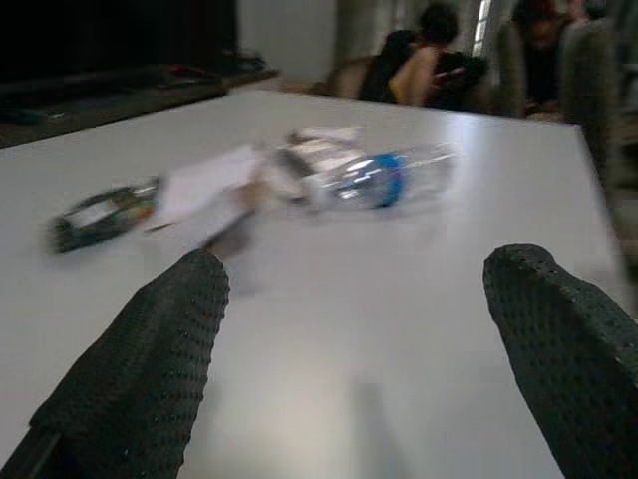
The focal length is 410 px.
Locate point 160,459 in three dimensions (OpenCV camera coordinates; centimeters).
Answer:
(-2.6, 3.5, 6.4)

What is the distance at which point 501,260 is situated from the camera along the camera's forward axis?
9.3 cm

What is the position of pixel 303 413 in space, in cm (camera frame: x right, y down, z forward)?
(-0.8, 8.4, 19.2)

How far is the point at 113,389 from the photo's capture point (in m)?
0.056

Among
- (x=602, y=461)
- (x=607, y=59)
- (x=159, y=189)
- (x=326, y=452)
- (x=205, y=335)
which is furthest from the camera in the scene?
(x=607, y=59)

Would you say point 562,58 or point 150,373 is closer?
point 150,373

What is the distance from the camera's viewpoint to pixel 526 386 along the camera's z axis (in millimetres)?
82

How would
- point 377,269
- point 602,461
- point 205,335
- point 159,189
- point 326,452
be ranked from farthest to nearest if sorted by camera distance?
point 159,189 > point 377,269 > point 326,452 > point 205,335 > point 602,461

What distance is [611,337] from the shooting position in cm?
6.1

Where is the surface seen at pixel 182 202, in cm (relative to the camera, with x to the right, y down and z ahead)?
(-12.6, -3.3, 36.9)

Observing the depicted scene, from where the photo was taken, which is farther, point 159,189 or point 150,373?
point 159,189

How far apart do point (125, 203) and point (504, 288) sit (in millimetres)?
331

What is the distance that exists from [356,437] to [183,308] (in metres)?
0.139

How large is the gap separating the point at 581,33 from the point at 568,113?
16.6cm

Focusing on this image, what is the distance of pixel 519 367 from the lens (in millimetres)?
85

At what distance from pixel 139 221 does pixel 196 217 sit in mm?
82

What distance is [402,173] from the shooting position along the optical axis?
1.262 ft

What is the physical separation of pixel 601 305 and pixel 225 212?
0.246m

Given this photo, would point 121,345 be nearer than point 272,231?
Yes

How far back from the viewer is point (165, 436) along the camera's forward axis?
6.5cm

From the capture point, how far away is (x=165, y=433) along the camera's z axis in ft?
0.214

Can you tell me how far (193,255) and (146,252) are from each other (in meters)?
0.250

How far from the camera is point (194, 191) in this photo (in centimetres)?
37.8
